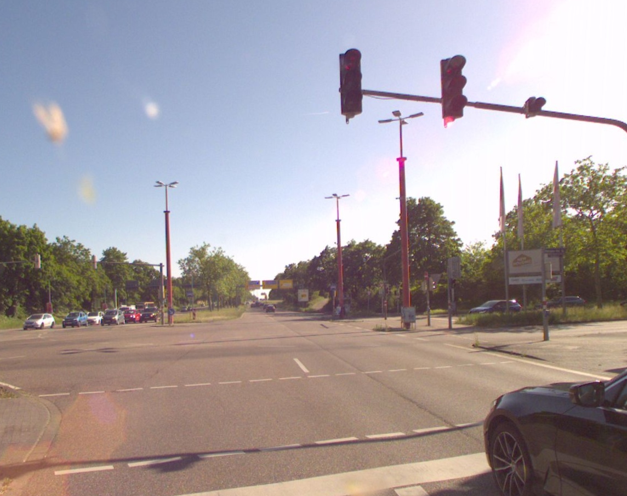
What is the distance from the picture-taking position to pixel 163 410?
7787mm

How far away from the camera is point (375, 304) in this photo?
76880 mm

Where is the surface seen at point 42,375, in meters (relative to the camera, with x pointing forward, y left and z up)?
(11.54, 6.45, -2.96)

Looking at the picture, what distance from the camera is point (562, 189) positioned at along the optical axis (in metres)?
37.0

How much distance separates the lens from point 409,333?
26.6 meters

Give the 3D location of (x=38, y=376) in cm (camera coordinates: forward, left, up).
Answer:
(1161, 658, -299)

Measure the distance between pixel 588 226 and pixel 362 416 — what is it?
38.9 metres

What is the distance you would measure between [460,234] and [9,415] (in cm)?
6615

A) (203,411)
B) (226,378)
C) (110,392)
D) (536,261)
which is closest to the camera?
(203,411)

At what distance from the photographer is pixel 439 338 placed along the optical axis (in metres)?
23.1

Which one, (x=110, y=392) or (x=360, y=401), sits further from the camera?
(x=110, y=392)

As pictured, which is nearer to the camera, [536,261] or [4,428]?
[4,428]

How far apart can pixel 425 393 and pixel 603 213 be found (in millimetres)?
36486

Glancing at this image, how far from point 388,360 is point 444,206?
5669 cm

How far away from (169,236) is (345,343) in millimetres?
30586

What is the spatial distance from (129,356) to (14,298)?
2241 inches

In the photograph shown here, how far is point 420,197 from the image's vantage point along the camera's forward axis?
2803 inches

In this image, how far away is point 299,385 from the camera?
33.6ft

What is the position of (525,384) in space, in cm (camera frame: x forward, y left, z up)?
(436, -161, -107)

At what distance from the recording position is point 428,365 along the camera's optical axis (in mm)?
13621

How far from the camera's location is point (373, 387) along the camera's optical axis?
1007 centimetres

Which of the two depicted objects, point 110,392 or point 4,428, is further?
point 110,392

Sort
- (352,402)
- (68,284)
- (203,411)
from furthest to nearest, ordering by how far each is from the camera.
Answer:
1. (68,284)
2. (352,402)
3. (203,411)
